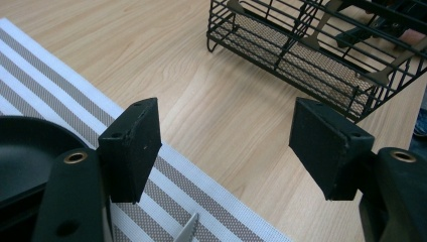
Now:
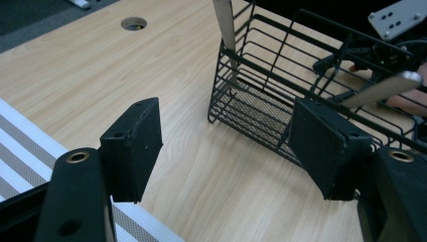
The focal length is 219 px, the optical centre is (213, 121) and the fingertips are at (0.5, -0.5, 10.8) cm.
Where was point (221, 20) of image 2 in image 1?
out of view
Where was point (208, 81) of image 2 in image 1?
[207, 15]
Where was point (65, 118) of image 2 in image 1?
[67, 39]
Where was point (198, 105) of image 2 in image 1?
[199, 36]
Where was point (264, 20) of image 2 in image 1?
out of view
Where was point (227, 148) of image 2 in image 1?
[224, 74]
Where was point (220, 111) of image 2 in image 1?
[219, 40]
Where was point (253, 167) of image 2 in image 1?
[249, 92]
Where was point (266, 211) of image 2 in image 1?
[258, 130]
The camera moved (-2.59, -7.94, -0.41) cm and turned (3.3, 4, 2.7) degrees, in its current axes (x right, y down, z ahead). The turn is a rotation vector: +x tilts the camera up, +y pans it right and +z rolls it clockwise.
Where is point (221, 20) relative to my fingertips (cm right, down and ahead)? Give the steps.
Match in image 1: out of view, so can't triangulate
Depth ≈ 16.9 cm
Right of the camera = (x - centre x) × depth / focal length = (221 - 213) × 16.9 / 219 = 0.6 cm
Down from the camera = (y - centre y) × depth / focal length = (20 - 121) × 16.9 / 219 = -7.8 cm
Offset = (right, down, depth) - fingertips = (0.6, -7.8, 16.9) - (0.5, -0.5, 10.8) = (0.1, -7.3, 6.1) cm
Is that point where the fingertips would close? no
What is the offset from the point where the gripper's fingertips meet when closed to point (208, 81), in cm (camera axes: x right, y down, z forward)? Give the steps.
Match in image 1: (207, 15)
Lens distortion: small
Corrected for the turn = (207, 15) rotated by (-3.3, -4, -2.7) degrees = (187, 30)
Disparity in y = 30 - 81 = -51 px
Pixels from centre = 30 - 121 = -91 px
Depth = (focal length × move down - pixels from centre × move ahead) / disparity = (219 × (-7.94) - (-91) × (-0.41)) / (-51) = (-1738.86 - 37.31) / (-51) = -1776.17 / (-51) = 34.8 cm
Right of the camera = (x - centre x) × depth / focal length = (208 - 213) × 34.8 / 219 = -0.8 cm
Down from the camera = (y - centre y) × depth / focal length = (81 - 121) × 34.8 / 219 = -6.4 cm
Offset = (right, down, depth) - fingertips = (-0.8, -6.4, 34.8) - (0.5, -0.5, 10.8) = (-1.3, -5.9, 24.0) cm
Is that point where the fingertips would close? no
